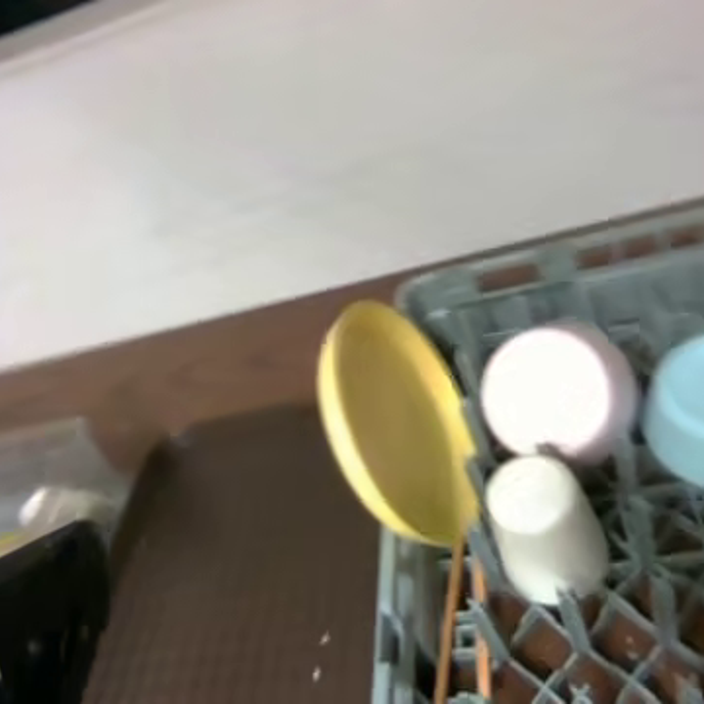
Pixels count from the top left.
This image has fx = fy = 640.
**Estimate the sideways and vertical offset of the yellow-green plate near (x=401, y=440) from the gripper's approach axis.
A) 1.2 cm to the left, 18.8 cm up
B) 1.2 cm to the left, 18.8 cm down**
B)

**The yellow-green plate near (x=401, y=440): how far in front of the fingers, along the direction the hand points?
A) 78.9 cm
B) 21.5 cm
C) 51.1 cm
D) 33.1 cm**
D)

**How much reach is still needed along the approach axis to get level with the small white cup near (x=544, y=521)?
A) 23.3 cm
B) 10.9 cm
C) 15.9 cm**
A)

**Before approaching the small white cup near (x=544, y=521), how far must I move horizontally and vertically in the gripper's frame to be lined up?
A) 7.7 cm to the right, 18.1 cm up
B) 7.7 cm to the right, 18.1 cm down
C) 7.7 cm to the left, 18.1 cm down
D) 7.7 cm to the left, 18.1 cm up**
B)

